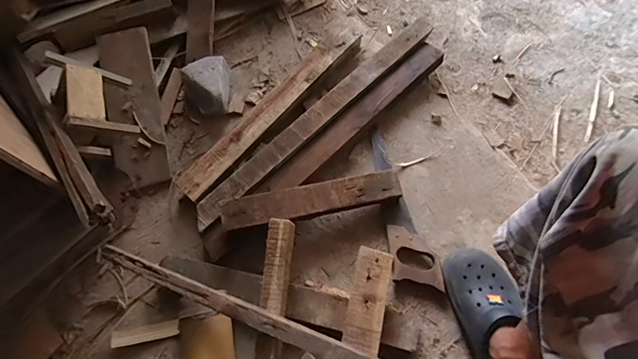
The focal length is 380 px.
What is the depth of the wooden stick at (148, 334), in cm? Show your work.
Endpoints: (110, 341), (178, 326)
Actual size ≈ 13.6 cm
Apparent size = √((178 − 110)² + (341 − 326)²) = 70 px
Depth = focal length × actual size ÷ apparent size = 380 × 13.6 ÷ 70 = 73.8 cm
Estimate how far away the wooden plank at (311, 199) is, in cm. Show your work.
Endpoints: (221, 217), (400, 183)
Actual size ≈ 36.8 cm
Apparent size = √((400 − 221)² + (217 − 183)²) = 182 px
Depth = focal length × actual size ÷ apparent size = 380 × 36.8 ÷ 182 = 76.8 cm
